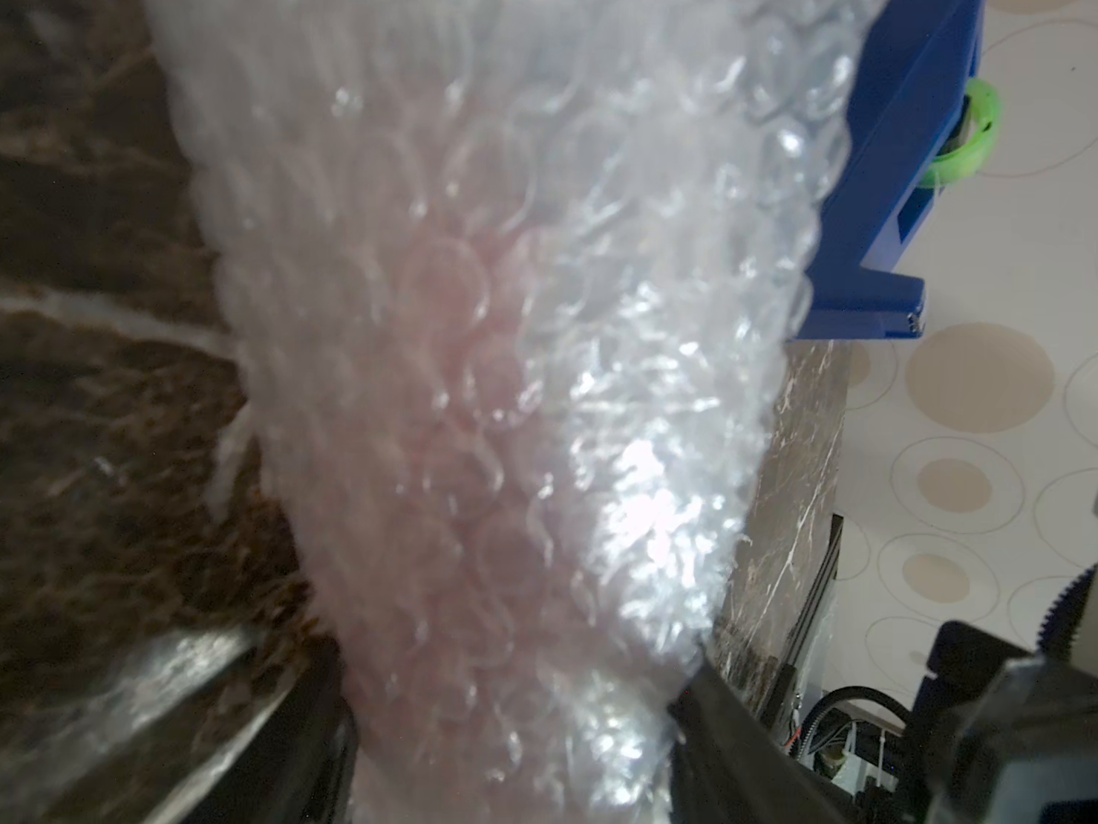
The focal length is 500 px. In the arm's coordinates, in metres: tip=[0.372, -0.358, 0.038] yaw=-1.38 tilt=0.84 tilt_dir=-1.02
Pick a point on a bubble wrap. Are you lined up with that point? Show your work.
Bubble wrap: pixel (514, 144)
Spot straight below the gripper: (506, 659)
Offset right in the image: about -0.021 m
Offset up in the image: about 0.079 m
Image right, in the arm's axes = (cos(yaw), sin(yaw)) = (cos(-1.38), sin(-1.38)) = (0.190, -0.982)
Image up, in the arm's axes = (-sin(yaw), cos(yaw)) = (0.982, 0.190)
Move = offset right * image right + offset up * image up = -0.021 * (0.190, -0.982) + 0.079 * (0.982, 0.190) = (0.074, 0.036) m
Goal = tip + move = (0.372, -0.358) + (0.074, 0.036) = (0.446, -0.322) m
Distance to move = sqrt(0.074^2 + 0.036^2) = 0.082 m
Lined up (within 0.02 m)? 0.082 >= 0.02, so no
